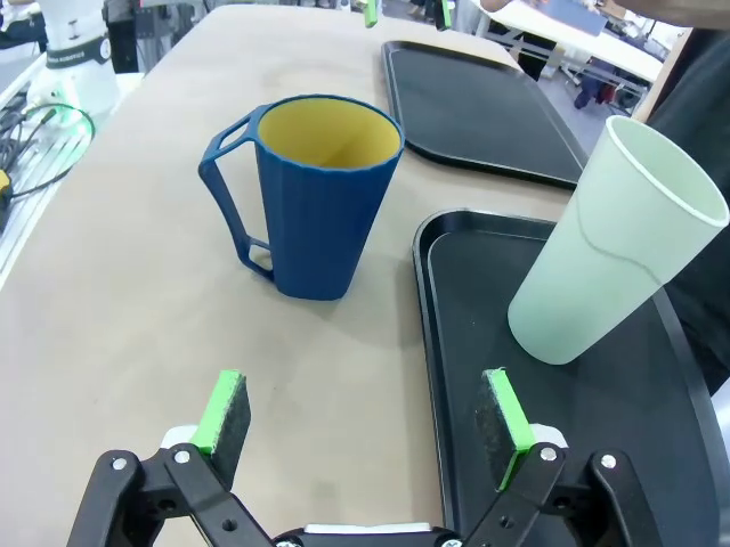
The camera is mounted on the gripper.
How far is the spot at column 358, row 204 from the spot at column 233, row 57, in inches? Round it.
Approximately 18in

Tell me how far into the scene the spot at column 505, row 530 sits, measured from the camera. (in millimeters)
Approximately 66mm

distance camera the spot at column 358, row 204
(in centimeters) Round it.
Approximately 21cm

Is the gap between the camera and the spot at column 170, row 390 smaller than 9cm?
No

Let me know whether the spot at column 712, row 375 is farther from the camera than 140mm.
Yes

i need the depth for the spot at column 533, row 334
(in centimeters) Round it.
Approximately 26cm

